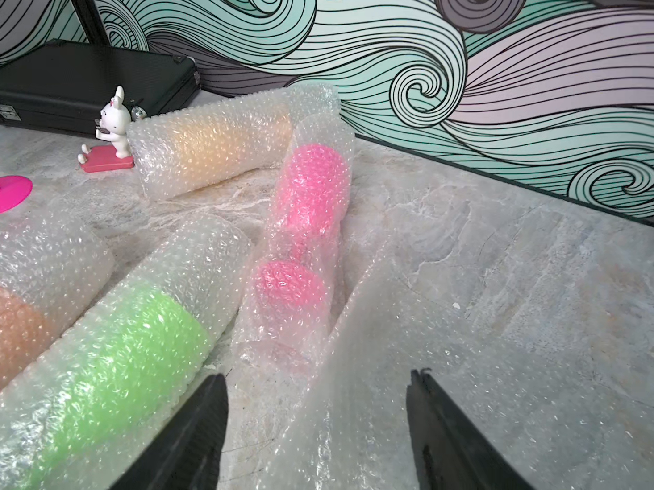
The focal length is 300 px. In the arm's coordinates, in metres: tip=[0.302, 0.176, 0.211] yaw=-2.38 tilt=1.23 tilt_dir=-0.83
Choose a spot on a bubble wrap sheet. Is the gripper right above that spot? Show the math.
Bubble wrap sheet: at (66, 427)
Where the gripper would land: (293, 474)
Error right in the image ~ -0.145 m
Error up in the image ~ 0.011 m
Image right, in the arm's axes = (cos(yaw), sin(yaw)) = (cos(-2.38), sin(-2.38)) = (-0.724, -0.690)
Image up, in the arm's axes = (-sin(yaw), cos(yaw)) = (0.690, -0.724)
Move = error right * image right + error up * image up = -0.145 * (-0.724, -0.690) + 0.011 * (0.690, -0.724) = (0.113, 0.092) m
Goal = tip + move = (0.302, 0.176) + (0.113, 0.092) = (0.415, 0.268) m
Length of the move = sqrt(0.113**2 + 0.092**2) = 0.146 m
Lined up (within 0.02 m)? 0.146 >= 0.02, so no
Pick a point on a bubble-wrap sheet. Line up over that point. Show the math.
Bubble-wrap sheet: at (203, 145)
Where the gripper would land: (293, 474)
Error right in the image ~ -0.136 m
Error up in the image ~ 0.312 m
Image right, in the arm's axes = (cos(yaw), sin(yaw)) = (cos(-2.38), sin(-2.38)) = (-0.724, -0.690)
Image up, in the arm's axes = (-sin(yaw), cos(yaw)) = (0.690, -0.724)
Move = error right * image right + error up * image up = -0.136 * (-0.724, -0.690) + 0.312 * (0.690, -0.724) = (0.314, -0.132) m
Goal = tip + move = (0.302, 0.176) + (0.314, -0.132) = (0.616, 0.044) m
Length of the move = sqrt(0.314**2 + (-0.132)**2) = 0.341 m
Lined up before moving (within 0.02 m)? 0.341 >= 0.02, so no
